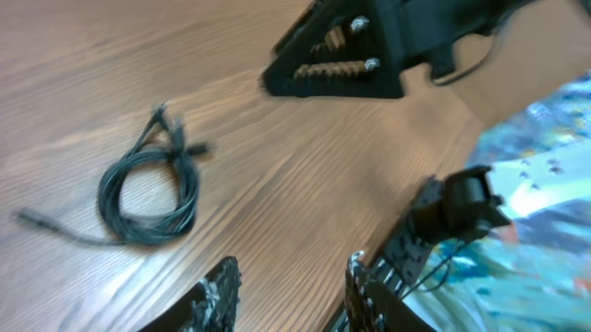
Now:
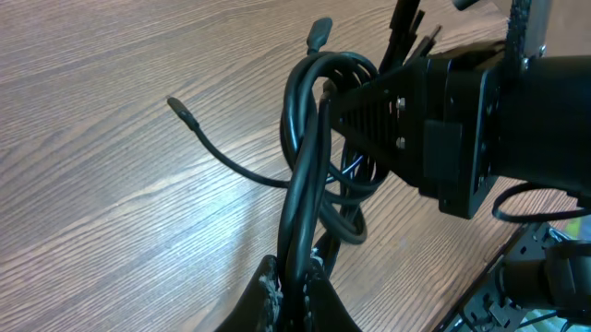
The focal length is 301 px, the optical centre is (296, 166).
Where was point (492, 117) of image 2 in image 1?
moved
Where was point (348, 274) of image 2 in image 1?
[282, 227]
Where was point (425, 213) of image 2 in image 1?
[346, 174]
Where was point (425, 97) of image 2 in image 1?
moved
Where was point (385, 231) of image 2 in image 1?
[313, 188]
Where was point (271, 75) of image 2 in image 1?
[194, 45]
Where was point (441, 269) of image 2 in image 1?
[364, 221]
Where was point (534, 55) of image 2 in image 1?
moved
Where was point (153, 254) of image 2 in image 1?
[63, 211]
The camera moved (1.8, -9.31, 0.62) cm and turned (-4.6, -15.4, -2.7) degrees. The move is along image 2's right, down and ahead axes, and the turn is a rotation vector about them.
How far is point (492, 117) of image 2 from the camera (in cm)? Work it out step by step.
In image 1: it moved, so can't triangulate
Estimated depth ≈ 12.8 cm
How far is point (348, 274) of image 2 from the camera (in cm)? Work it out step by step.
In image 1: (282, 227)
Lens distortion: small
Corrected for the turn = (282, 227) rotated by (4.6, 15.4, 2.7) degrees = (361, 204)
Shift in y = 204 - 274 = -70 px
Pixels from centre = 204 - 166 = 38 px
Depth = (focal length * move down - pixels from centre * move ahead) / shift = (301 * (-9.31) - 38 * 0.62) / (-70) = (-2802.31 - 23.56) / (-70) = -2825.87 / (-70) = 40.4 cm
